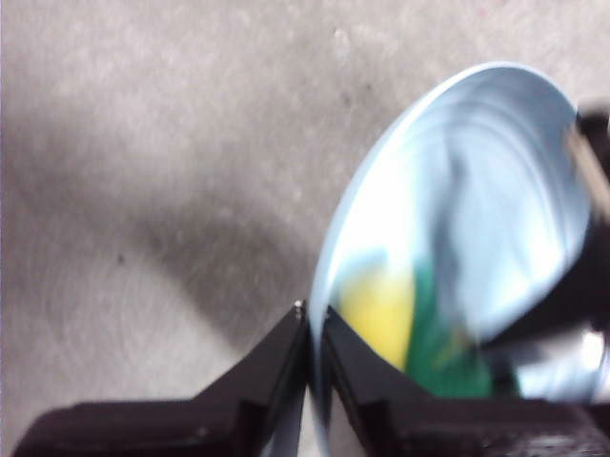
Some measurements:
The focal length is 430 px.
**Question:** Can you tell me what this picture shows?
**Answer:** A close-up, partly blurred view of a pale blue, round-rimmed container with yellow, green and black things in or in front of it, above a rough grey-brown surface, with dark gripper parts along the bottom.

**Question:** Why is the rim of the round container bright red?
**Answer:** The rim isn't red; it is a pale blue.

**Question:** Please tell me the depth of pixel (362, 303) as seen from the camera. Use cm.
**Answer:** Its depth is about 14.5 centimetres.

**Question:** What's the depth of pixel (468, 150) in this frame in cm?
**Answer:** I'd estimate 17.4 centimetres.

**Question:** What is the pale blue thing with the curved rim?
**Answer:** A round, open container, like a bowl

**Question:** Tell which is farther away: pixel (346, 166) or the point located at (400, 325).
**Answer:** Pixel (346, 166) is farther.

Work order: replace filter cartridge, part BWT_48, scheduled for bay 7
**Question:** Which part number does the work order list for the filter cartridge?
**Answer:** The work order lists part number BWT_48.

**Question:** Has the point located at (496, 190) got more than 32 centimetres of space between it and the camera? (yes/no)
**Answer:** No

